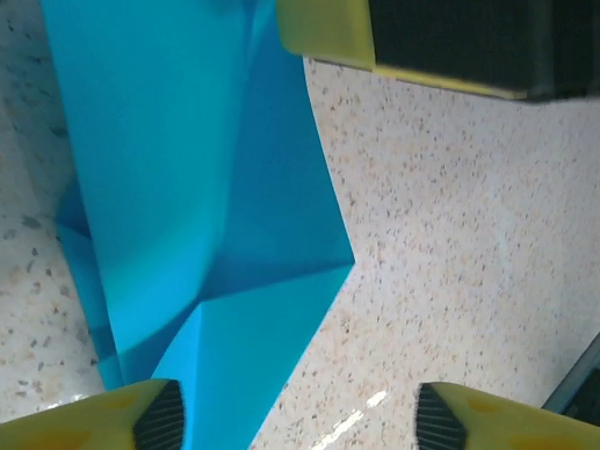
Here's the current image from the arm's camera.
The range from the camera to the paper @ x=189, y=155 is 14.7 centimetres.
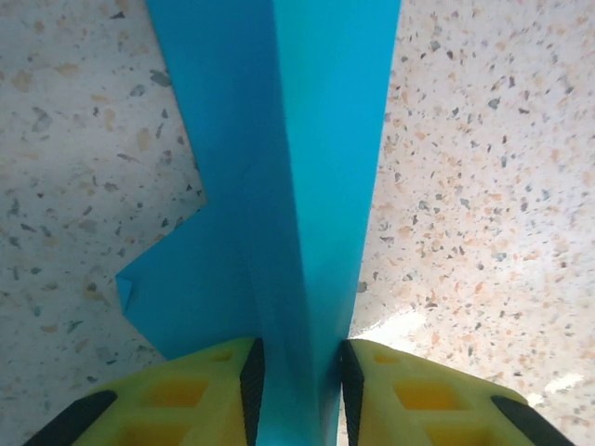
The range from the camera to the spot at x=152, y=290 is 8.6 centimetres.
